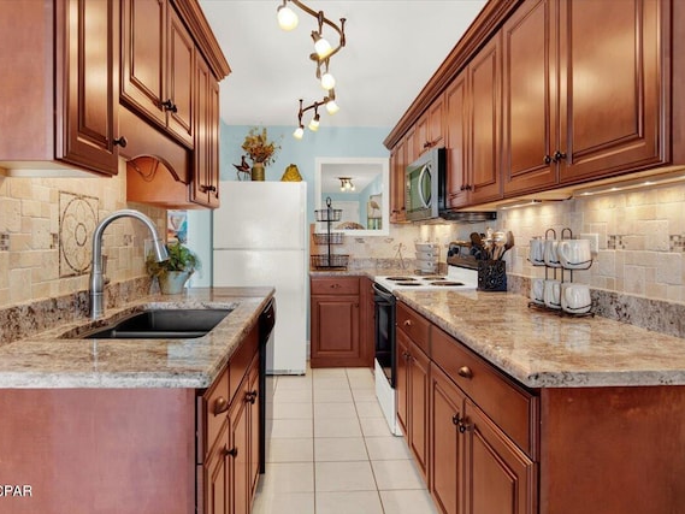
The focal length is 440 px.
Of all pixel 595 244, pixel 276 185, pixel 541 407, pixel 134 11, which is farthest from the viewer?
pixel 276 185

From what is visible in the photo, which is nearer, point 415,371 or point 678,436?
point 678,436

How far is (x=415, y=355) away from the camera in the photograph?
220cm

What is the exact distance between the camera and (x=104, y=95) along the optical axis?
45.6 inches

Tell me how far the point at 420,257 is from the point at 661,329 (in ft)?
8.99

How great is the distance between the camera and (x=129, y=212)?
160 centimetres

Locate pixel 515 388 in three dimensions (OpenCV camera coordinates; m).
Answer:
(0.44, 0.34, 1.13)

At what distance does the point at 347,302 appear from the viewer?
13.4 ft

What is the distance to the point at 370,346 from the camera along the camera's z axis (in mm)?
4095

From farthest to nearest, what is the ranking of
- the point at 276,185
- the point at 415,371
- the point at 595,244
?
the point at 276,185
the point at 415,371
the point at 595,244

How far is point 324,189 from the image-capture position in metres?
4.70

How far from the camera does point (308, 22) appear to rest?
253 cm

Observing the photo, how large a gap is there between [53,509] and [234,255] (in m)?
3.04

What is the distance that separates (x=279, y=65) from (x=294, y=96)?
63 cm

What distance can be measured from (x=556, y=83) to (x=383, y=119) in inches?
118

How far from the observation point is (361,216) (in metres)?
4.74

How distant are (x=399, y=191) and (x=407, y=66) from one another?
127 centimetres

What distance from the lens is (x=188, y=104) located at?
1970 millimetres

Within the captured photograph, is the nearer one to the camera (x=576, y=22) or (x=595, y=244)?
(x=576, y=22)

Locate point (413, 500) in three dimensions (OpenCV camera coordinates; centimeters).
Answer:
(33, 114, 206)

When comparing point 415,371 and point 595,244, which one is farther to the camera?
point 415,371

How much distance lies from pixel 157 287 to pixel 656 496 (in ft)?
7.53

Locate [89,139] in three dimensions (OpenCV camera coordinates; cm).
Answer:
(-64, -30, 108)
